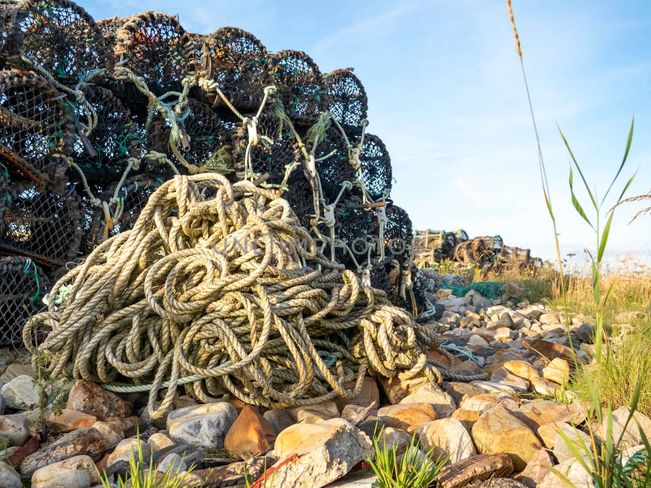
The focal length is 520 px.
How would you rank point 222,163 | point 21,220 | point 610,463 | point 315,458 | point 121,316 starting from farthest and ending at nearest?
1. point 222,163
2. point 21,220
3. point 121,316
4. point 315,458
5. point 610,463

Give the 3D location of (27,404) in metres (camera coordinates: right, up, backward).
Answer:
(-1.41, -0.76, -2.42)

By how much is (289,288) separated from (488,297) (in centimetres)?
632

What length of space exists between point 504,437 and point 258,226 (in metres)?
1.46

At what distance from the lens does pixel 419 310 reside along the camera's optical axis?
17.9 feet

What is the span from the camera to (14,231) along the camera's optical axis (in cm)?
308

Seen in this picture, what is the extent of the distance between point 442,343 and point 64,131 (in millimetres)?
2889

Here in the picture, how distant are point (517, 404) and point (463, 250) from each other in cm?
926

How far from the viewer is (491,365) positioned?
3.15 meters

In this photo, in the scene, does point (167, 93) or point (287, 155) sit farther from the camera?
point (287, 155)

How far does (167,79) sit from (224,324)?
2259 millimetres

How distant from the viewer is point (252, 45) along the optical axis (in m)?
4.04

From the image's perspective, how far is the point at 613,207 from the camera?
1.10 metres

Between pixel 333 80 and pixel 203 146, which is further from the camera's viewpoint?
pixel 333 80

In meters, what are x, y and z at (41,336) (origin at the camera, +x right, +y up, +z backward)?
(-1.61, -0.52, -2.90)

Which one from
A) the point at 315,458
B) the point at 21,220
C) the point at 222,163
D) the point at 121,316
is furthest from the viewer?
the point at 222,163

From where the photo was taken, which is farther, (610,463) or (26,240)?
(26,240)

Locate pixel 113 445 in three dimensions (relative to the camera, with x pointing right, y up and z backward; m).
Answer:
(-0.80, -0.76, -1.94)

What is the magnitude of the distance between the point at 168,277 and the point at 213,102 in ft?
6.32

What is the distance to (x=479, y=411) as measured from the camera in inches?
84.7

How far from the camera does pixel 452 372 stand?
280 cm

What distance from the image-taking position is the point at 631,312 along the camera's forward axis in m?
4.27

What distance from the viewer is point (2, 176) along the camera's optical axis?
9.39 ft
